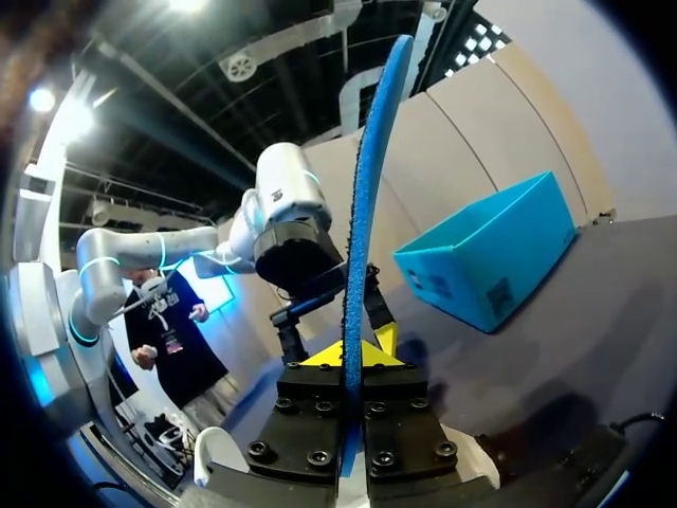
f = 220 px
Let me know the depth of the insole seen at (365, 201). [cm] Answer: 7.6 cm
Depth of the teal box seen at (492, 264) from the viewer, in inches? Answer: 10.3 in
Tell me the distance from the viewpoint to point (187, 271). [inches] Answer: 66.2 in
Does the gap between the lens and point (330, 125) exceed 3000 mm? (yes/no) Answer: yes
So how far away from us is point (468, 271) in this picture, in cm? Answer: 26.2 cm
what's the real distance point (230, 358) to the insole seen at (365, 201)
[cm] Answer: 235.2 cm
